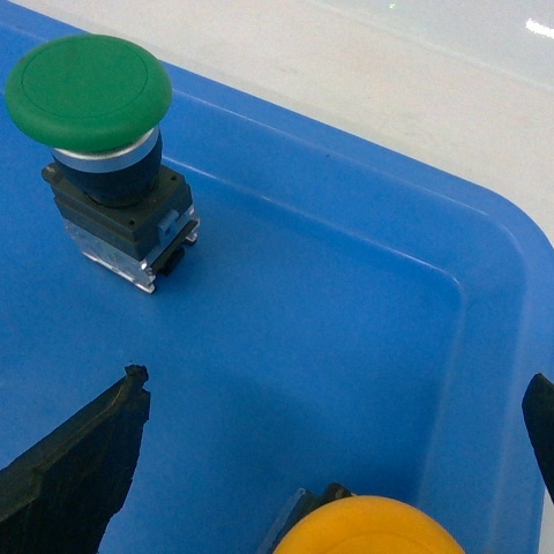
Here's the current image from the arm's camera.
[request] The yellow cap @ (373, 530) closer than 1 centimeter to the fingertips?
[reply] Nope.
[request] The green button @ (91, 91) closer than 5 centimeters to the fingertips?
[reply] Nope.
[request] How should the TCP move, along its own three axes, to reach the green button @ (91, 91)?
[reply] Left by 5.8 centimeters, up by 5.5 centimeters, forward by 4.4 centimeters.
